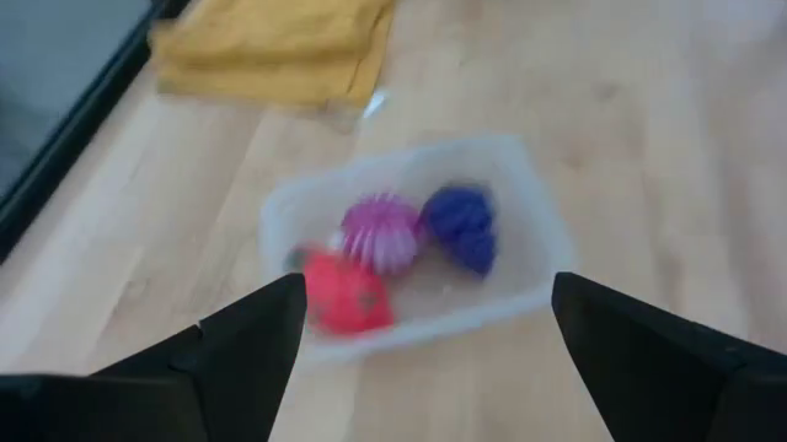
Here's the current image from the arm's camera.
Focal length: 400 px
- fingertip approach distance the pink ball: 14 cm
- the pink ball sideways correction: 2 cm to the left
